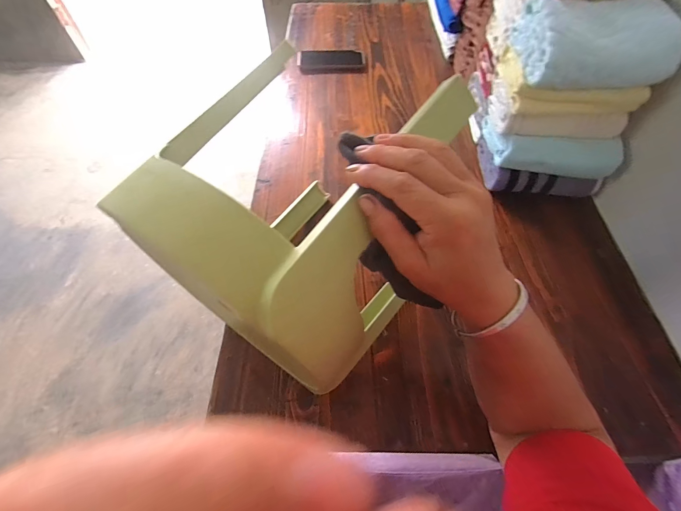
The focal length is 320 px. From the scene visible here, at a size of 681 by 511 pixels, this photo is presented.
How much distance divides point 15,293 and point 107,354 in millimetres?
533

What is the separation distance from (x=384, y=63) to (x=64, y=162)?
6.033 feet

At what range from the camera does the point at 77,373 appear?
1130mm

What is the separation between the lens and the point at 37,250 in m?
1.410

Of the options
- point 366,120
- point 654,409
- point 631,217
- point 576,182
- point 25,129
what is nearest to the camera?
point 654,409

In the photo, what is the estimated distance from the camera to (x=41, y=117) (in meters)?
1.941

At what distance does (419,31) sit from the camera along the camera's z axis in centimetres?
89.2

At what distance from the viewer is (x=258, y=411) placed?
39.5cm

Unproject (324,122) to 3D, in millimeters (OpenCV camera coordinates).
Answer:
(-34, -286, 688)

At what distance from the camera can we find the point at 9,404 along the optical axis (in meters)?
1.086

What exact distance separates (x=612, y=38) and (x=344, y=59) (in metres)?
0.573

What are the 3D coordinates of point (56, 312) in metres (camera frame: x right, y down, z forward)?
(-1.123, 0.226, 1.265)

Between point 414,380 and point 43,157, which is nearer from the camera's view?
point 414,380

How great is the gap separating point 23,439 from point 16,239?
2.973ft

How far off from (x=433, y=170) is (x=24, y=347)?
1.613 m

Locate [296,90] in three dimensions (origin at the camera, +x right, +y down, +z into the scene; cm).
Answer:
(-10.4, -38.9, 75.2)

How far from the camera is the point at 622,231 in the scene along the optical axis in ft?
1.641

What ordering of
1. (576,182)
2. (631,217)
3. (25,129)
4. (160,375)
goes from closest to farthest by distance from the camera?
(631,217) < (576,182) < (160,375) < (25,129)

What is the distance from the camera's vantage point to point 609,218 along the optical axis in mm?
521

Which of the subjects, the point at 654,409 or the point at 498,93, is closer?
the point at 654,409

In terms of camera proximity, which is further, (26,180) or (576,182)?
(26,180)

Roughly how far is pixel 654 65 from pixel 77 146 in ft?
7.687

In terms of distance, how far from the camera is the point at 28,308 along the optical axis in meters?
1.272
